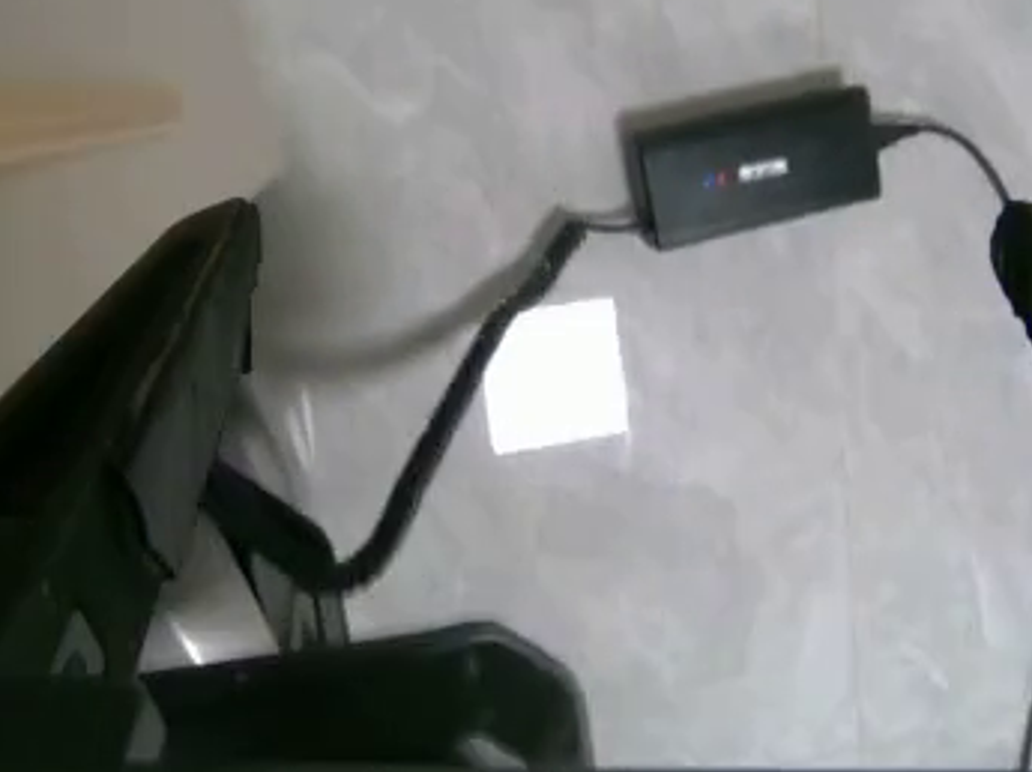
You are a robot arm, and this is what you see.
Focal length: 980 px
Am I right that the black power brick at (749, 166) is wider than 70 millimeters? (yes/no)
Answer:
yes
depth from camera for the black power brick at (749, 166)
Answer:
32.2 inches
